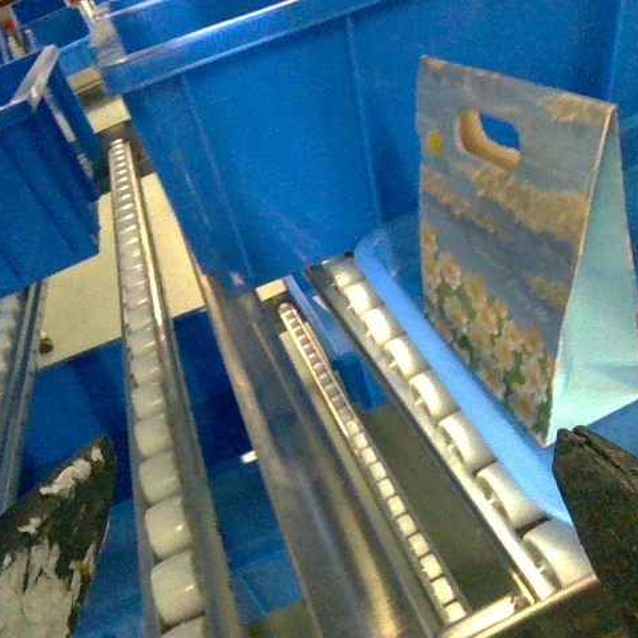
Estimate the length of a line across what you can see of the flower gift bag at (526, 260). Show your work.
Actual size ≈ 16.0 cm
Opposite edges: (505, 78), (548, 445)
Size in the image = sqrt((548 - 505)^2 + (445 - 78)^2) = 370 px
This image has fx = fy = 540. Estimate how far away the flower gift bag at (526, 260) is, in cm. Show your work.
Depth = focal length * actual size / size in the image = 540 * 16.0 / 370 = 23.4 cm
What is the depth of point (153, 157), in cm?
33.4
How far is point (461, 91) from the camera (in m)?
0.23
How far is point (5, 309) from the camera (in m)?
0.57
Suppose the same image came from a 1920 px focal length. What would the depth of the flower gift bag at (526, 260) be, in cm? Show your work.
Depth = focal length * actual size / size in the image = 1920 * 16.0 / 370 = 83.0 cm
